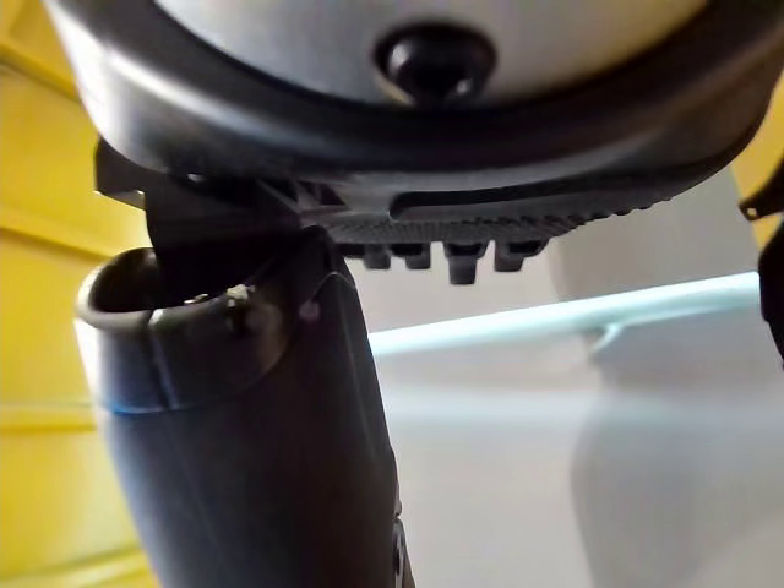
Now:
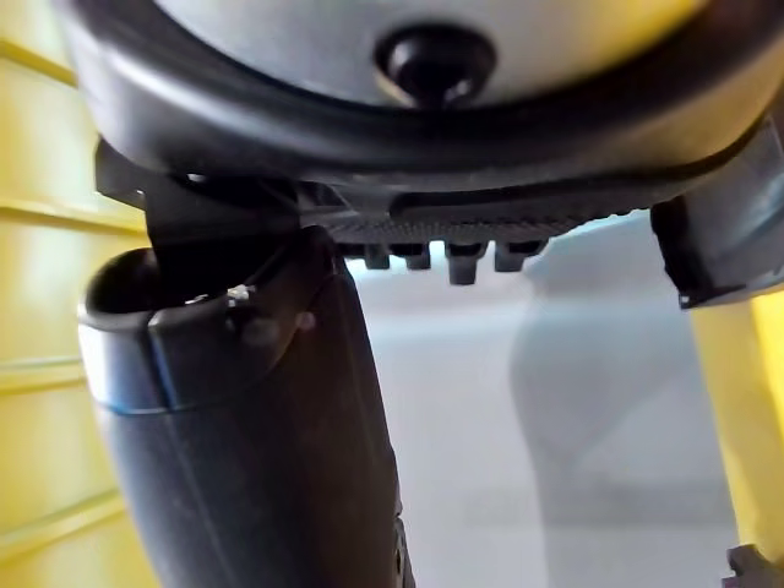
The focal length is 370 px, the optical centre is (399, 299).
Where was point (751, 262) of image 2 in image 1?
out of view
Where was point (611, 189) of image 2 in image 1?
on the gripper
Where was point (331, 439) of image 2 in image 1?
on the gripper
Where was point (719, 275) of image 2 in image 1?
out of view
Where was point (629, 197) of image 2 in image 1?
on the gripper
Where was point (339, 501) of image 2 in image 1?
on the gripper
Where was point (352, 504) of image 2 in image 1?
on the gripper
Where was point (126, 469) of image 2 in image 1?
on the gripper
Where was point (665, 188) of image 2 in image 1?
on the gripper
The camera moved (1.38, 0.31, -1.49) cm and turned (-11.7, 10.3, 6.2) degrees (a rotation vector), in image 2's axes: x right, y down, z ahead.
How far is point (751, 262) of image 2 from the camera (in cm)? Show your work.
In image 1: out of view, so can't triangulate
Depth ≈ 13.0 cm
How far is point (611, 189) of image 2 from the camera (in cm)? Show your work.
In image 1: it moves with the camera, so can't triangulate
Depth ≈ 6.4 cm
